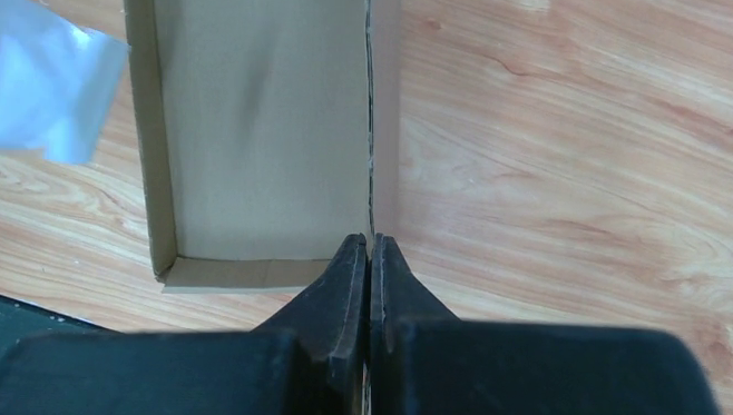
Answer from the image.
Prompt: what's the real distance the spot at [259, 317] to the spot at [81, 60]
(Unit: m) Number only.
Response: 0.212

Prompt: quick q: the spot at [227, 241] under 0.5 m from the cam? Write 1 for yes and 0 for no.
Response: 1

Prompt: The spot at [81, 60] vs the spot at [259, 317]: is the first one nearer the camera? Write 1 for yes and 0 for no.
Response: 1

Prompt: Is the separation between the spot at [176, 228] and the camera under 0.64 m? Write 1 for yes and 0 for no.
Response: 1

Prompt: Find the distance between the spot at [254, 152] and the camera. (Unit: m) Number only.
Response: 0.309

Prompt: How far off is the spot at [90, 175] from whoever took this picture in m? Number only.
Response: 0.318

